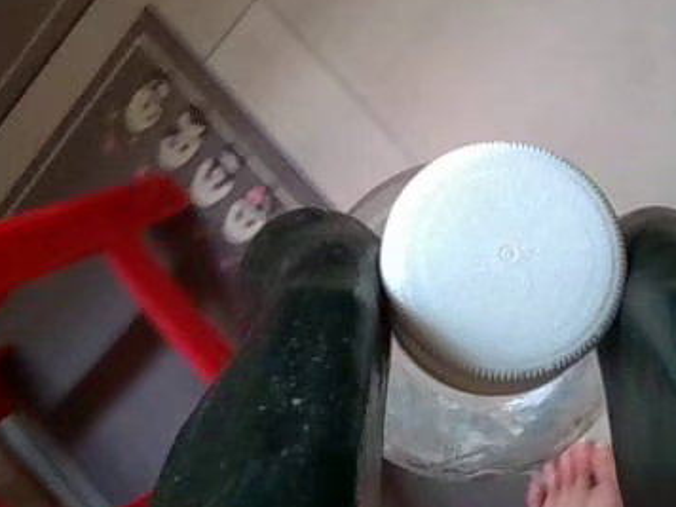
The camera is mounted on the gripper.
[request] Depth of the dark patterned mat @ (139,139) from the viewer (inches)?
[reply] It's roughly 32.9 in from the lens.
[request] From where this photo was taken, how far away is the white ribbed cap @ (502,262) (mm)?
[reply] Maybe 83 mm.
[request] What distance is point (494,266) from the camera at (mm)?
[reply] It's roughly 83 mm from the lens.
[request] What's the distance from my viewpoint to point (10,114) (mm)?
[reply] The camera is 906 mm from point (10,114).
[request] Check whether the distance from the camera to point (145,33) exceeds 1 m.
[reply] no
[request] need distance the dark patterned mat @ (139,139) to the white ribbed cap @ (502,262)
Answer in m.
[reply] approx 0.793 m
